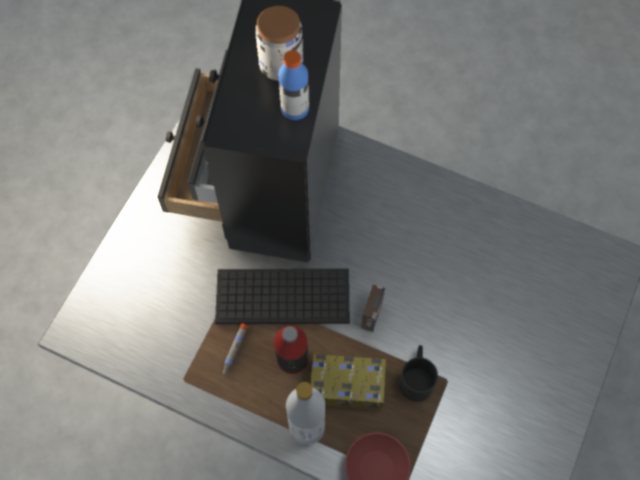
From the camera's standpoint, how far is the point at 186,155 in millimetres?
2023

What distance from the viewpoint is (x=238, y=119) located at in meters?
1.65

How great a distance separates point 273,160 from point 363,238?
1.623 feet

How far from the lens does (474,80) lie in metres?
3.10

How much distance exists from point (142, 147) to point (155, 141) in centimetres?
4.8

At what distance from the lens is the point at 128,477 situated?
8.318 feet

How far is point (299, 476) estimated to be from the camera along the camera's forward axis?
2.53 m

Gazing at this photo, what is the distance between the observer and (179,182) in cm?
200.2

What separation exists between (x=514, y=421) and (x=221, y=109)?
0.90 m

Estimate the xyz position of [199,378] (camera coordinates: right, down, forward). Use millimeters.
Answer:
(-263, 302, 1923)

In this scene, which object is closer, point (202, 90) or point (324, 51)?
point (324, 51)

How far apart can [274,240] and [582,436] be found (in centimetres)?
78.3

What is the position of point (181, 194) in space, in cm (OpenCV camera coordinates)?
(-31.3, -10.3, 199.4)

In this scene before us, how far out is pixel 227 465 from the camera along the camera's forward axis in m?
2.55

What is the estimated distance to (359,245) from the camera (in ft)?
6.74

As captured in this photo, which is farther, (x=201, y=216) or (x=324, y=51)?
(x=201, y=216)

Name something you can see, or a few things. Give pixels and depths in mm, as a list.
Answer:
- bottle [293,86]: 1552 mm
- keyboard [282,296]: 1983 mm

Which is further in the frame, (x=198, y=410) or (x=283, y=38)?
(x=198, y=410)
